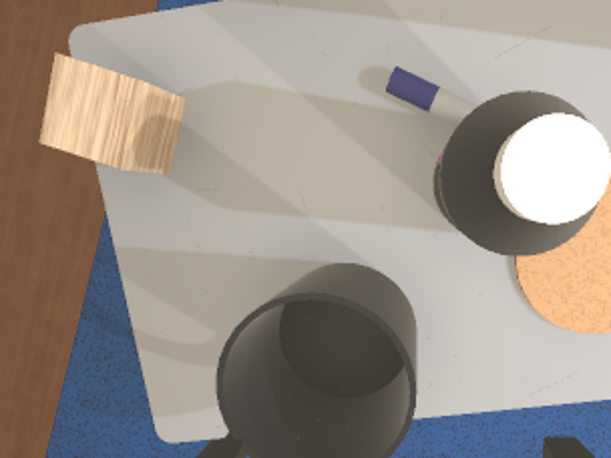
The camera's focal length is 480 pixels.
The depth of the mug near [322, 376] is 0.288 meters.
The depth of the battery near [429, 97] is 0.254 meters.
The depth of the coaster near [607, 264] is 0.244 meters.
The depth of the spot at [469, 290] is 0.268 meters.
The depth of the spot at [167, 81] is 0.303 meters.
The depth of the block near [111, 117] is 0.263 meters.
